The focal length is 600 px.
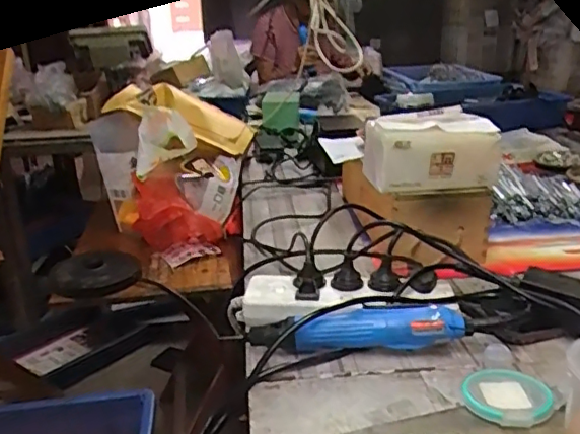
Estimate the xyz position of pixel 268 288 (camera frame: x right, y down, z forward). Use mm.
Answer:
(-24, 77, 649)

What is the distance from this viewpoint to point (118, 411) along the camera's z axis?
698 mm

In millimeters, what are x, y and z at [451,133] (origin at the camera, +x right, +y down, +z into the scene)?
(185, -96, 687)

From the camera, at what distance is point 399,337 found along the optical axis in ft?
1.868

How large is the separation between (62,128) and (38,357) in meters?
0.650

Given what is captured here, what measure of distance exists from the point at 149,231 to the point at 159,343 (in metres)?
0.719

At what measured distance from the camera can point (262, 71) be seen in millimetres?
1816

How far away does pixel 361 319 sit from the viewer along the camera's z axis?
57.1cm

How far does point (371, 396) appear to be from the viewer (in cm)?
52.8

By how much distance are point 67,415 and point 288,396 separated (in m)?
0.297

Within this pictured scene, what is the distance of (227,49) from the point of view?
1434 millimetres

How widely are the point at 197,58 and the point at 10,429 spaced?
99.4 centimetres

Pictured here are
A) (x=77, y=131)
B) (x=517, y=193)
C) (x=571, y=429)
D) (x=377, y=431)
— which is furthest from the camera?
(x=77, y=131)

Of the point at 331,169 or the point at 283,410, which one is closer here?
the point at 283,410

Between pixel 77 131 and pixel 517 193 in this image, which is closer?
pixel 517 193

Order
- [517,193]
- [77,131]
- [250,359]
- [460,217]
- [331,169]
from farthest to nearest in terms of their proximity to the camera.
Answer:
[77,131], [331,169], [517,193], [460,217], [250,359]

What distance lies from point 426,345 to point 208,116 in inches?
24.55

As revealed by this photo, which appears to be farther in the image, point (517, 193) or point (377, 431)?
point (517, 193)

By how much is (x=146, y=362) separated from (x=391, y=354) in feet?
3.953

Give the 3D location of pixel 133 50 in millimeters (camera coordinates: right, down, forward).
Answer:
(-379, -404, 1456)

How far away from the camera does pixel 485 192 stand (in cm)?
73.3

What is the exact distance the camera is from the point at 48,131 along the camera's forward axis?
4.412 ft

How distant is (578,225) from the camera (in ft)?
2.808
